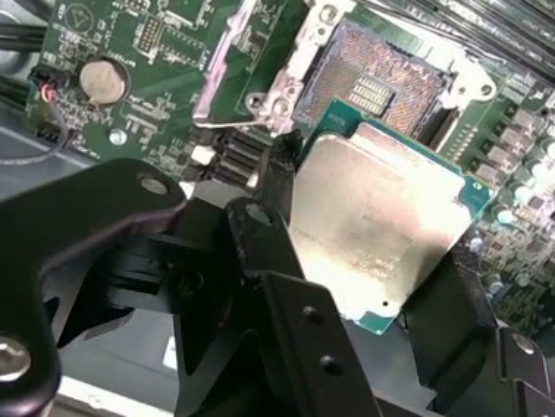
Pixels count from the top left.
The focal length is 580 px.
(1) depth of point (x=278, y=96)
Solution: 27.2 cm
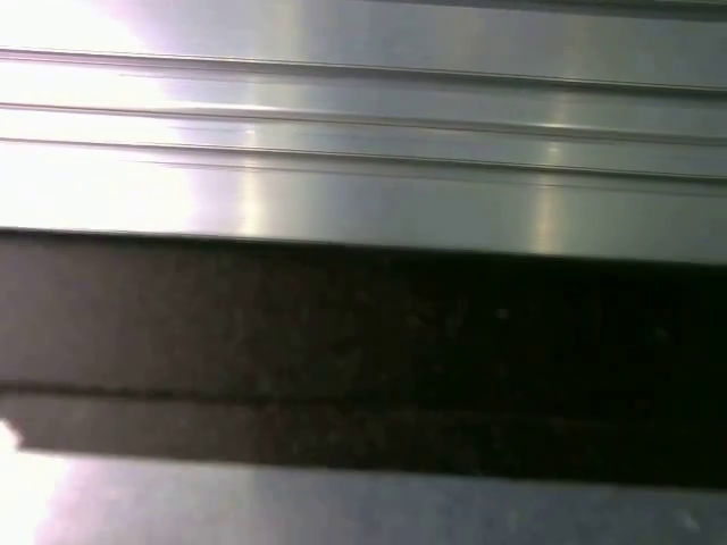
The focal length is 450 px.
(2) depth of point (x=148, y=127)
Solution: 18.9 cm
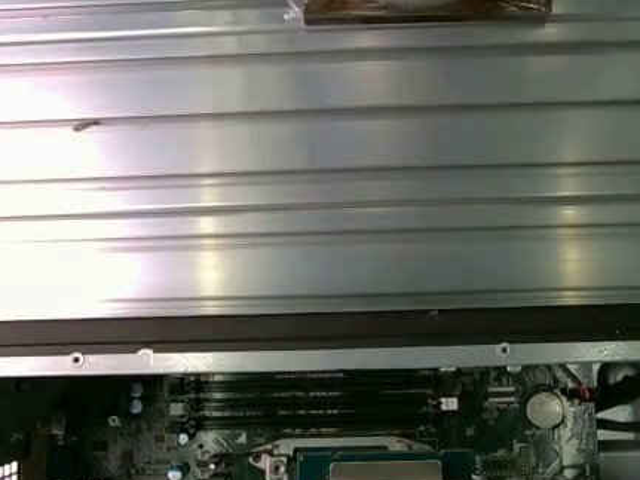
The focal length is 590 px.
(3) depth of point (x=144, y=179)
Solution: 38.1 cm
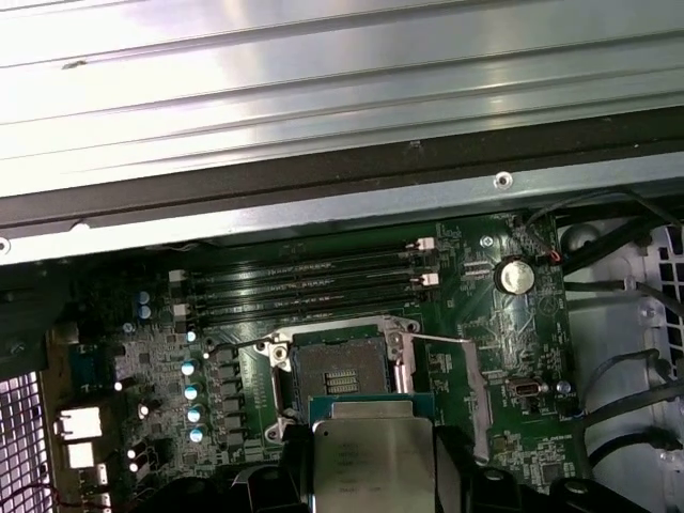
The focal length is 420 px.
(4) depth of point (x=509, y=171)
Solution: 11.2 cm
